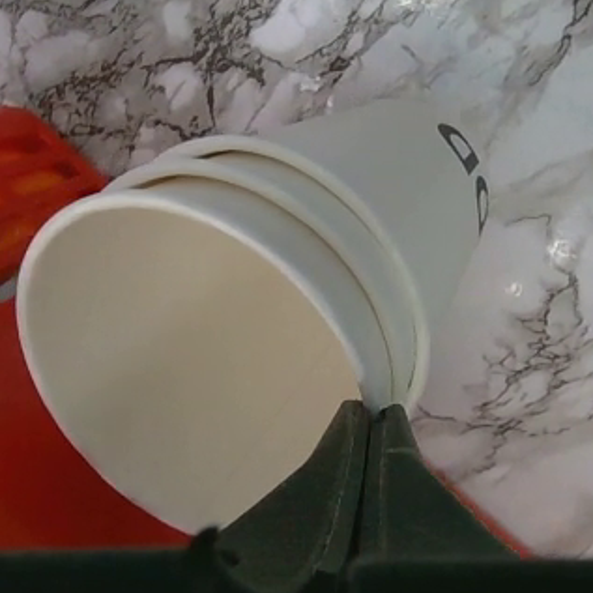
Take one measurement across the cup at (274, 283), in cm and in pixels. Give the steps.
True span ≈ 14.8 cm
Edge pixels: (58, 422), (476, 155)
Span in pixels = sqrt((476 - 58)^2 + (422 - 155)^2) = 496 px
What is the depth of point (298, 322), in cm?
20.0
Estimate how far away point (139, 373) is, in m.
0.186
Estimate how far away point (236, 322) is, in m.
0.197
